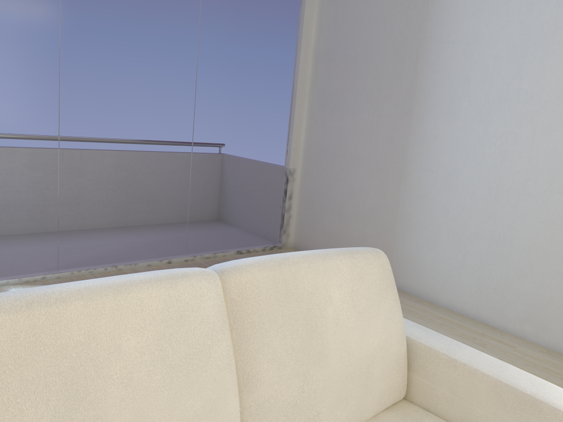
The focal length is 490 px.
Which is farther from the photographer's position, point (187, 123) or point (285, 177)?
point (285, 177)

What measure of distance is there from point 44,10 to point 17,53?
0.31 meters

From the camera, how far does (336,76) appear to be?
13.7 feet

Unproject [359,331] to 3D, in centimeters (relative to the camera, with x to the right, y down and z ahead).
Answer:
(22, 35, 140)

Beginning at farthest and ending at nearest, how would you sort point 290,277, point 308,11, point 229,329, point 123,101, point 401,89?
1. point 308,11
2. point 401,89
3. point 123,101
4. point 290,277
5. point 229,329

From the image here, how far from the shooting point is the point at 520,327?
3.10 m

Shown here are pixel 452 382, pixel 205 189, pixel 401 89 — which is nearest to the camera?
pixel 452 382

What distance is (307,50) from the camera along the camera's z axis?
436 cm

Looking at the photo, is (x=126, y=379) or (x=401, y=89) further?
(x=401, y=89)

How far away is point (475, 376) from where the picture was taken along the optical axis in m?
1.41

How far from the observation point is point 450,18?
3358 mm

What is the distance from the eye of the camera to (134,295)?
101 centimetres

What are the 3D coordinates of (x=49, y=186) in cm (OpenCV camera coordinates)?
(-153, -16, 322)

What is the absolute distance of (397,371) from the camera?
151 centimetres

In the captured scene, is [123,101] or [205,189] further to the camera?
[205,189]

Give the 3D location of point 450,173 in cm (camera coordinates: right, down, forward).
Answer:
(118, -26, 341)

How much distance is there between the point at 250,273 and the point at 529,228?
2.42 meters

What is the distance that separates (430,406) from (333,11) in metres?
3.52

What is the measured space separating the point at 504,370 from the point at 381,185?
2559mm

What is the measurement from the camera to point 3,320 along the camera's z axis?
86 centimetres

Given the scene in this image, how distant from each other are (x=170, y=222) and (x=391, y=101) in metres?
1.96

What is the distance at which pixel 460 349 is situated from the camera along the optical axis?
151cm

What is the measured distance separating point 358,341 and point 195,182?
277 centimetres
